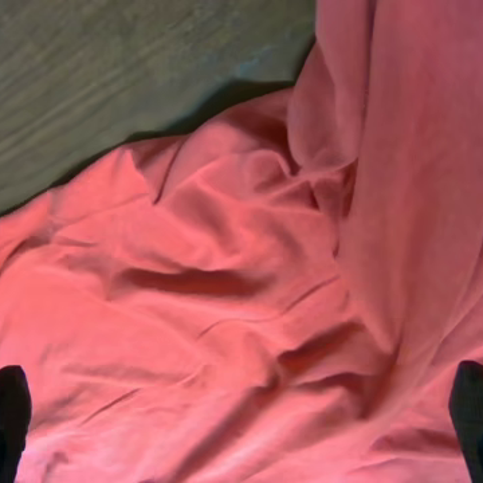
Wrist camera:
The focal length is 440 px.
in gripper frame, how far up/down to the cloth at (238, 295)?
down by 6.9 centimetres
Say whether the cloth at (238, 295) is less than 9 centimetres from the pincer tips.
no
